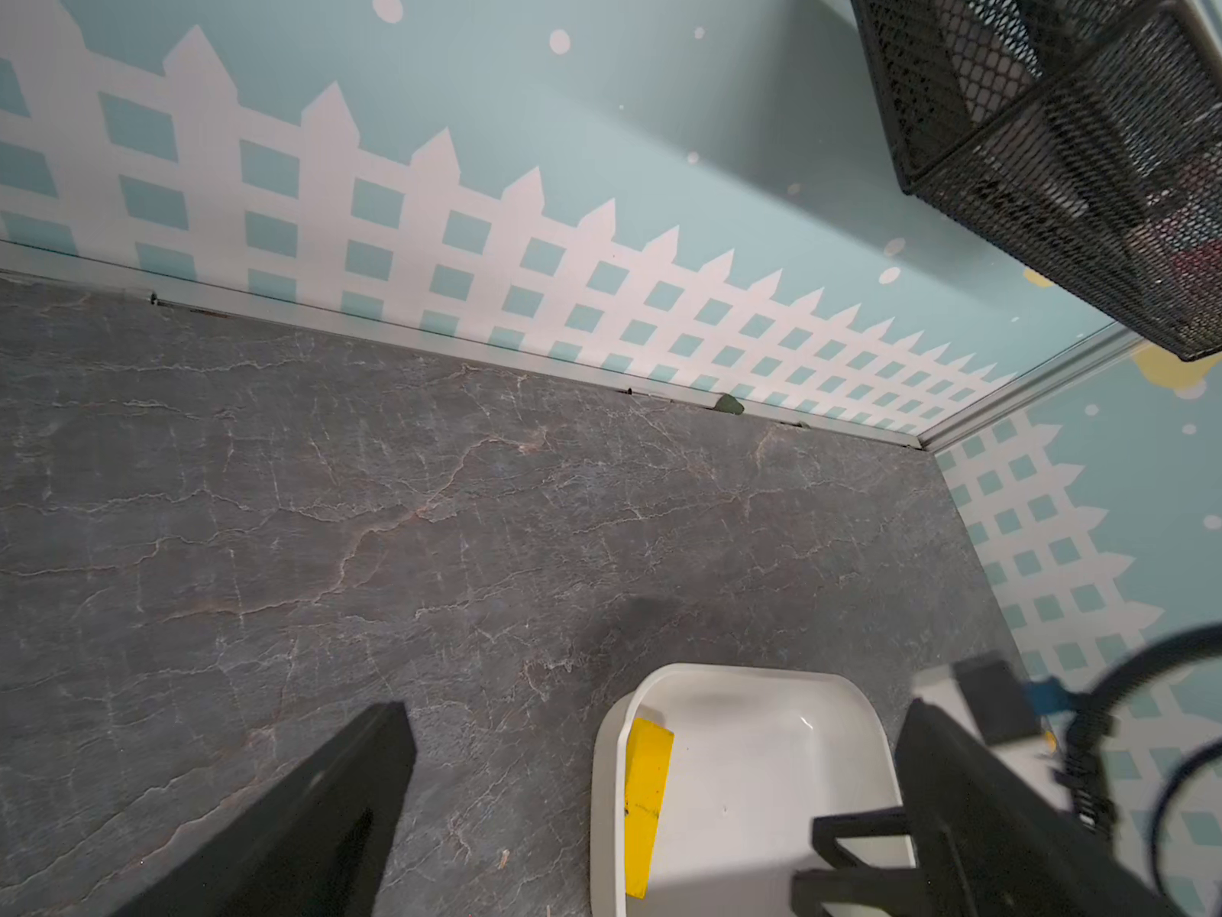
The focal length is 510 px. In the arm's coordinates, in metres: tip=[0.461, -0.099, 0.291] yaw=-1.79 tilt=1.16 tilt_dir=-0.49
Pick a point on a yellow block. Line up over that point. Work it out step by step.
Yellow block: pixel (651, 740)
Where the gripper would land: (395, 799)
Error right in the picture ≈ 0.155 m
Error up in the picture ≈ 0.036 m
Picture right, in the arm's axes = (cos(yaw), sin(yaw)) = (cos(-1.79), sin(-1.79)) = (-0.217, -0.976)
Picture up, in the arm's axes = (-sin(yaw), cos(yaw)) = (0.976, -0.217)
Move = error right × picture right + error up × picture up = 0.155 × (-0.217, -0.976) + 0.036 × (0.976, -0.217) = (0.002, -0.159) m
New position = tip + move = (0.461, -0.099) + (0.002, -0.159) = (0.463, -0.258) m
Length of the move = √(0.002² + (-0.159)²) = 0.159 m
Lined up before moving (within 0.02 m)? 0.159 ≥ 0.02, so no
